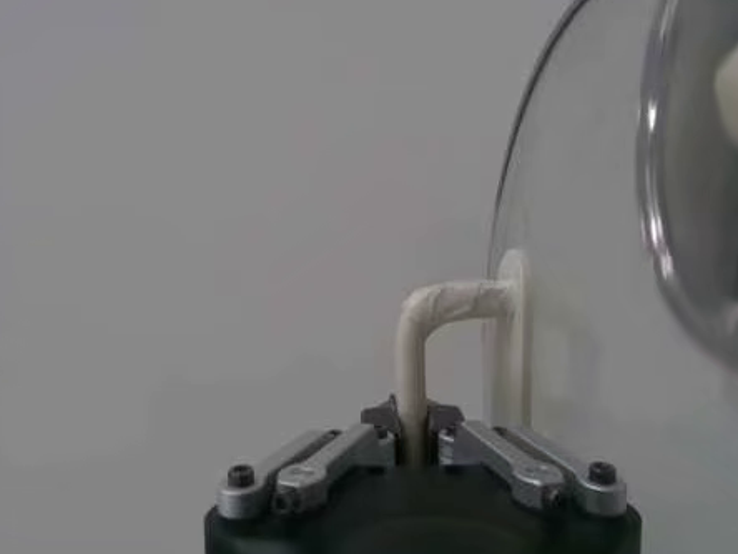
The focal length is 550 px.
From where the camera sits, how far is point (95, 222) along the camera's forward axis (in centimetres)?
56.3

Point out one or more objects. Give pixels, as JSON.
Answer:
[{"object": "steamer", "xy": [707, 301]}]

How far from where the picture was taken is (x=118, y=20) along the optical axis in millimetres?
567

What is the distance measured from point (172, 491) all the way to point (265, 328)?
0.634 feet

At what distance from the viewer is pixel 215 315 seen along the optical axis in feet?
1.823

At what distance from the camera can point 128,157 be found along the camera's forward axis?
0.563m

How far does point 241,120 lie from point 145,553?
1.484ft

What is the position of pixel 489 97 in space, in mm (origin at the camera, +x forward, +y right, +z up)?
(548, 120, 178)

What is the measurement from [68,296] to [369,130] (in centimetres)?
35.2

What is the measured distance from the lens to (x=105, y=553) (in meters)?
0.557

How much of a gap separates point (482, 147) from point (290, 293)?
241 mm

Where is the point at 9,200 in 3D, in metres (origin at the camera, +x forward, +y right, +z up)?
(0.570, -0.373, 0.079)

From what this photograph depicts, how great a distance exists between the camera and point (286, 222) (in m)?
0.554

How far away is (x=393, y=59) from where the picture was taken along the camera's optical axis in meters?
0.553

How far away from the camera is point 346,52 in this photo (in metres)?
0.554
